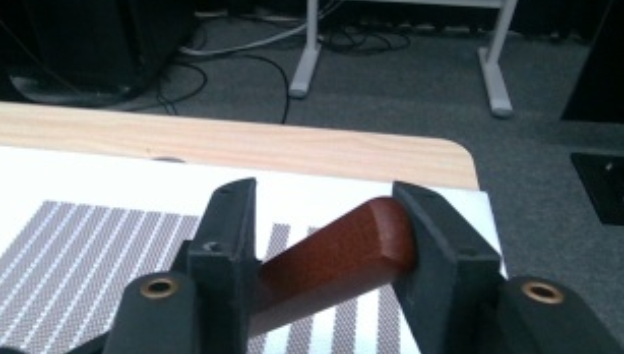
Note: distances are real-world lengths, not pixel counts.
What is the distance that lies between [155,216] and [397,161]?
0.198 m

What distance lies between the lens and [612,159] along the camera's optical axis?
1507 mm

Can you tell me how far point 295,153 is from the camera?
1.235 feet

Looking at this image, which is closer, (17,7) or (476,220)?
(476,220)

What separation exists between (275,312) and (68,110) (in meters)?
0.388

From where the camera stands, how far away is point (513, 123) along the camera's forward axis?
66.06 inches

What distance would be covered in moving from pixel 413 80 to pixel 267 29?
76.2cm

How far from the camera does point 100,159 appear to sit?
1.082 feet

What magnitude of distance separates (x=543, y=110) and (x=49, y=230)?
1.829 meters

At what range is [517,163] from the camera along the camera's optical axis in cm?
151.0

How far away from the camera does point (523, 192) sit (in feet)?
4.620

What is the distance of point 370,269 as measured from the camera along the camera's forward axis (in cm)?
9.0

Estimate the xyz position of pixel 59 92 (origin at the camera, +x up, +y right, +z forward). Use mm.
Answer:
(301, -899, 1512)

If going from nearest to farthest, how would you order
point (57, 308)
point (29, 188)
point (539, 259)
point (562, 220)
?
point (57, 308) < point (29, 188) < point (539, 259) < point (562, 220)

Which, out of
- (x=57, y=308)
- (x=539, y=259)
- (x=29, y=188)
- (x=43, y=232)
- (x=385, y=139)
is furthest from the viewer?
(x=539, y=259)

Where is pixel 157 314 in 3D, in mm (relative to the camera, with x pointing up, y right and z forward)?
(-19, -21, 60)

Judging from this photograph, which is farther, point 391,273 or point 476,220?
point 476,220

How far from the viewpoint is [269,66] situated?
1889mm

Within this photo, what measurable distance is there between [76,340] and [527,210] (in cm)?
136.1

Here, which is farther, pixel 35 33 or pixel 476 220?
pixel 35 33

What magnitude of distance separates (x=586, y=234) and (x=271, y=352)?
133.8 cm

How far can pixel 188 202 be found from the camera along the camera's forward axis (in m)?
0.299

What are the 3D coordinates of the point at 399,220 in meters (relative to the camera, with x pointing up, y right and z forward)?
(-0.009, 0.018, 0.091)
